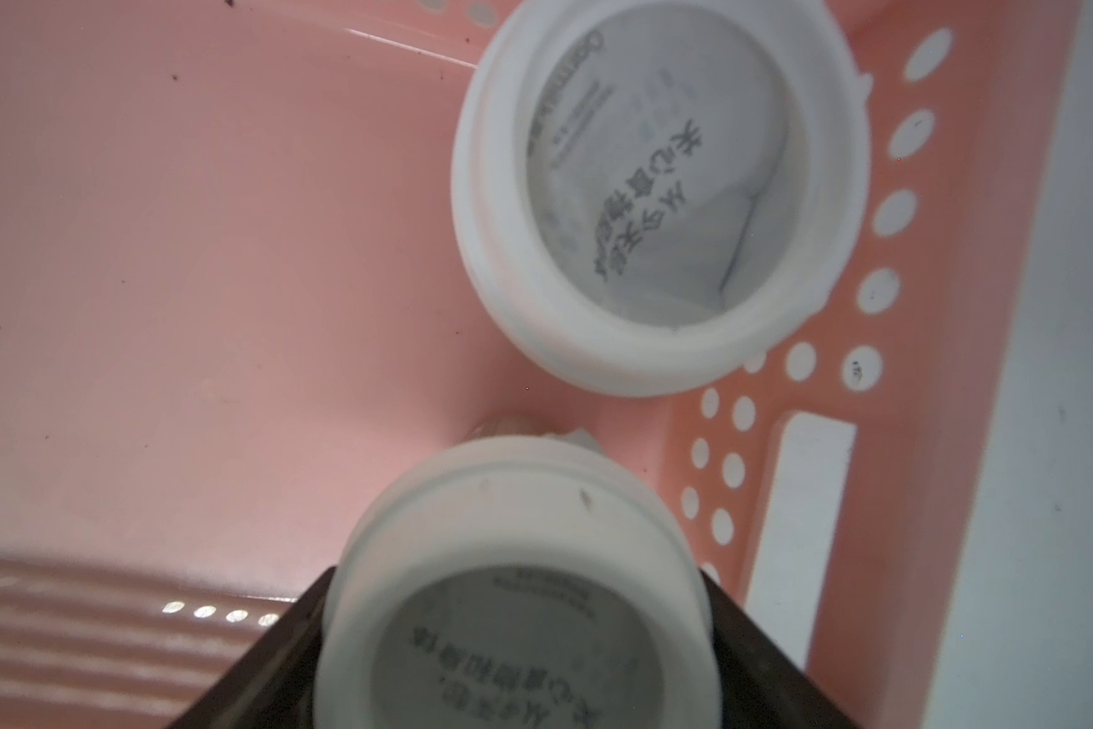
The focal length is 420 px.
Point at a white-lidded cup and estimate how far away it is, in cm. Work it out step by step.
Pixel: (663, 146)
Endpoints: (452, 185), (867, 185)
Apparent size = 867 - 452 = 415 px
True size ≈ 6.9 cm
Distance = focal length * true size / apparent size = 420 * 6.9 / 415 = 7.0 cm
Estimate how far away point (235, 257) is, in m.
0.14
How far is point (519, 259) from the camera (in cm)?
6.6
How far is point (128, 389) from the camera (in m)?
0.14
